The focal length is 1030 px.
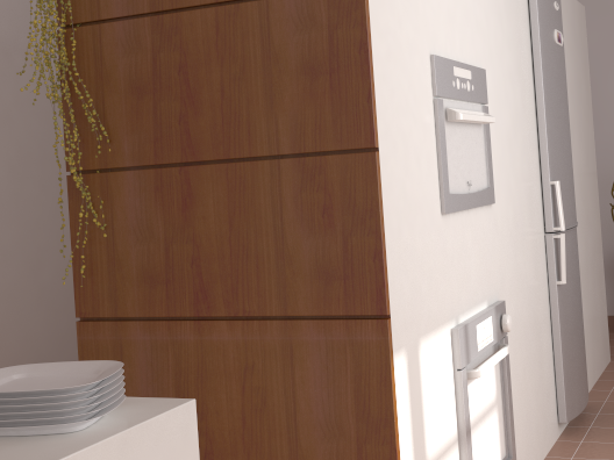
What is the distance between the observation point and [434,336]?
9.21 ft

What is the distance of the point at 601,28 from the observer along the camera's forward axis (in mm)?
6742

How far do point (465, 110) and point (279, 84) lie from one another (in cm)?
85

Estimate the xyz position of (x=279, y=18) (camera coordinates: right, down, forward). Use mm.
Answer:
(-68, -525, 2523)

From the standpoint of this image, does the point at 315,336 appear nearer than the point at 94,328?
Yes

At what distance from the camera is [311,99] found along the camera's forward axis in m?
2.50

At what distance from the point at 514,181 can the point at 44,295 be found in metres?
2.89

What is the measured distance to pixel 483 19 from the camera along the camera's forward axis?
3.51m

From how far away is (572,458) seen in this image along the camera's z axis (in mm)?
4033

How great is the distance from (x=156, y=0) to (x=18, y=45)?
3081mm

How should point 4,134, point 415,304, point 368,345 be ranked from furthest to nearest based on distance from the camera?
1. point 4,134
2. point 415,304
3. point 368,345

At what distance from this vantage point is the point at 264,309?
8.52ft

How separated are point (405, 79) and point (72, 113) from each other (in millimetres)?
905

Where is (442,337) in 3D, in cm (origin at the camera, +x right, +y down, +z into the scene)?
(37, 29, 287)

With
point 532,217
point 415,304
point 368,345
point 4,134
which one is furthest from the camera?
point 4,134

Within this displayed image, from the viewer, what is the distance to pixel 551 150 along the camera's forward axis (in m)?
4.31

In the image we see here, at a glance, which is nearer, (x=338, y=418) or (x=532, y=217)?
(x=338, y=418)

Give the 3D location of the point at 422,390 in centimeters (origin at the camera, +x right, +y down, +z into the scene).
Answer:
(30, 41, 269)

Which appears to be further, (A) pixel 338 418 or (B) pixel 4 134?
(B) pixel 4 134

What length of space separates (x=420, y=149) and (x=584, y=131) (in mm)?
2960

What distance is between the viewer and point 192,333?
2685mm

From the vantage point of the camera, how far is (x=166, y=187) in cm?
269

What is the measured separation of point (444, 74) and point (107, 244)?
1081mm
